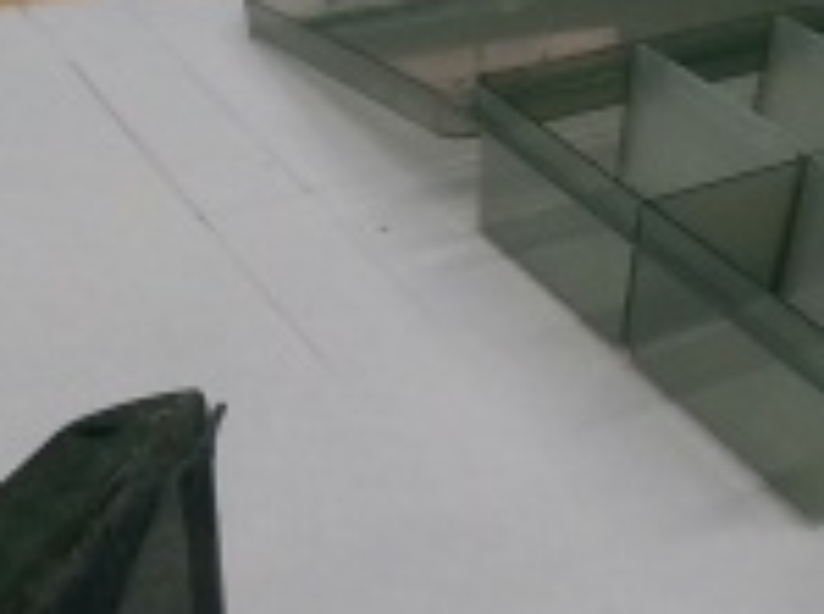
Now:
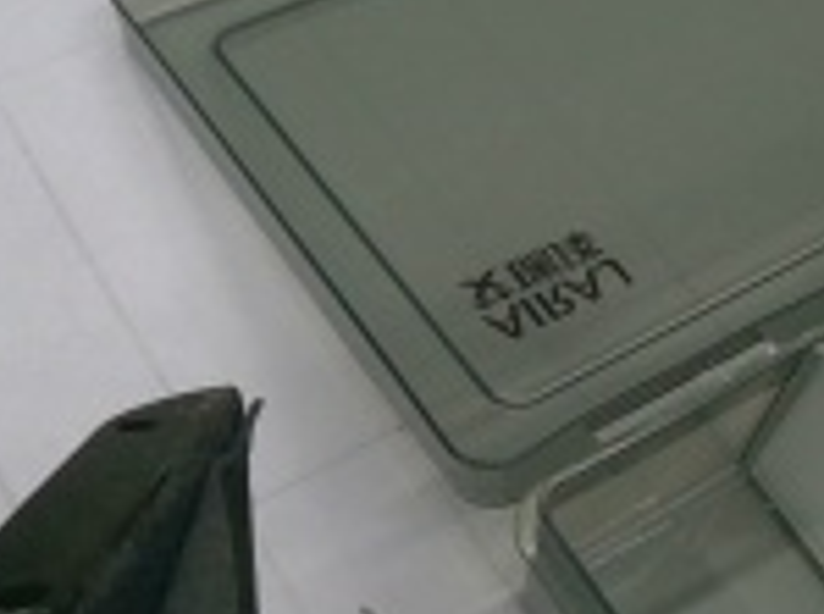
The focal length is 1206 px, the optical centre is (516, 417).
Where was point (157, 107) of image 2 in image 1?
[267, 57]
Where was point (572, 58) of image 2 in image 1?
[520, 44]
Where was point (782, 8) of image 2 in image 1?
[652, 31]
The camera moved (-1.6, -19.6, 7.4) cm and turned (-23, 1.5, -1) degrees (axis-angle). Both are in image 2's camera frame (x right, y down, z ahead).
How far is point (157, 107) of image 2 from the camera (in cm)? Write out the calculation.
Same point in image 1: (267, 57)
Lens distortion: small
Corrected for the turn = (267, 57) rotated by (23, -1.5, 1) degrees = (181, -593)
Shift in y = -593 − 107 = -700 px
Pixels from centre = -593 − 417 = -1010 px
Depth = (focal length × move down − pixels from centre × move ahead) ÷ shift = (1206 × (-19.6) − (-1010) × 7.4) ÷ (-700) = (-23637.6 − (-7474)) ÷ (-700) = -16163.6 ÷ (-700) = 23.1 cm
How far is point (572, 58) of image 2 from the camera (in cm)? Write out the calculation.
Same point in image 1: (520, 44)
Lens distortion: small
Corrected for the turn = (520, 44) rotated by (23, -1.5, 1) degrees = (498, -602)
Shift in y = -602 − 58 = -660 px
Pixels from centre = -602 − 417 = -1019 px
Depth = (focal length × move down − pixels from centre × move ahead) ÷ shift = (1206 × (-19.6) − (-1019) × 7.4) ÷ (-660) = (-23637.6 − (-7540.6)) ÷ (-660) = -16097 ÷ (-660) = 24.4 cm
